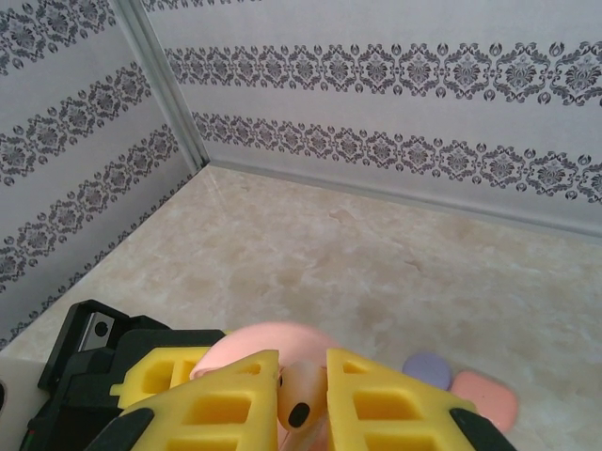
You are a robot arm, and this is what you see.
How far is the table @ column 376, row 263 from where the picture was taken? Approximately 53 centimeters
Check whether the distance from the camera to the purple round @ column 428, row 368 is below 90 centimeters. (yes/no) Yes
distance from the purple round @ column 428, row 368 to the point at column 91, row 161? Approximately 66 centimeters
Work out how far the point at column 91, row 161 is from the camera's viewpoint. Approximately 68 centimeters
How far does the camera sit from the point at column 445, row 136? Approximately 53 centimeters
Give the depth of the point at column 92, row 59 relative to the camera. Approximately 64 centimeters
distance from camera to the point at column 36, row 199? Approximately 62 centimeters
The point at column 569, row 389 nearer to the lens than the point at column 236, row 184? (yes/no) Yes
